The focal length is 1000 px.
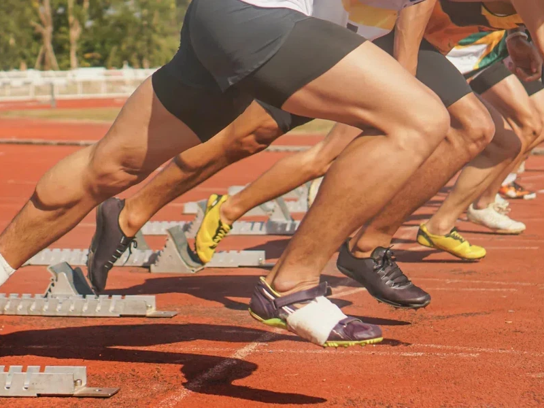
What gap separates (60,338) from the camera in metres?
4.42

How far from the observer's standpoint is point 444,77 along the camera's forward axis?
5.10 m

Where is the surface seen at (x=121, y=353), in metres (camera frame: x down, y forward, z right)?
(0.62, 4.12, -0.62)

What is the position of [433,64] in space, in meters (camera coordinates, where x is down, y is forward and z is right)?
(-0.71, 5.09, 0.82)

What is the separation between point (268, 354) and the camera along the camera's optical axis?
404 centimetres

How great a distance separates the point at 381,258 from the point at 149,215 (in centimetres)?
119

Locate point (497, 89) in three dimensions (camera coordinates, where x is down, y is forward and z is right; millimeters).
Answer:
(-807, 7097, 1588)

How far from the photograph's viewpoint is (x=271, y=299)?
3.33 meters

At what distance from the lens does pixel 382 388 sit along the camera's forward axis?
11.5 feet

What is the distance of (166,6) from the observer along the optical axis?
67548 mm

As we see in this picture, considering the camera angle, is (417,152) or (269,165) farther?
(269,165)

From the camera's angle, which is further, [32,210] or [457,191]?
[457,191]

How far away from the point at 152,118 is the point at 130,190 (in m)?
7.41

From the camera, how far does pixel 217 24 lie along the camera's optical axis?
10.6 feet

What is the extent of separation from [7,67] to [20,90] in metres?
13.7

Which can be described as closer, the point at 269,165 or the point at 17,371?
the point at 17,371

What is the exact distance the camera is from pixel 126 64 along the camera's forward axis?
5937 cm

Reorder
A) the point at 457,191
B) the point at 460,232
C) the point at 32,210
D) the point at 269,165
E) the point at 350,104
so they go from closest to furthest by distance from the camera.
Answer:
1. the point at 350,104
2. the point at 32,210
3. the point at 457,191
4. the point at 460,232
5. the point at 269,165

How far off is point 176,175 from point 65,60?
58.4 meters

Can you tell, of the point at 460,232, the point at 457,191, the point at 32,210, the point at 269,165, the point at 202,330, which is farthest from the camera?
the point at 269,165

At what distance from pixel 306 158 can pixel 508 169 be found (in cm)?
235

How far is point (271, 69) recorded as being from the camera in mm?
3153

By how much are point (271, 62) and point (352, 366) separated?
131 cm
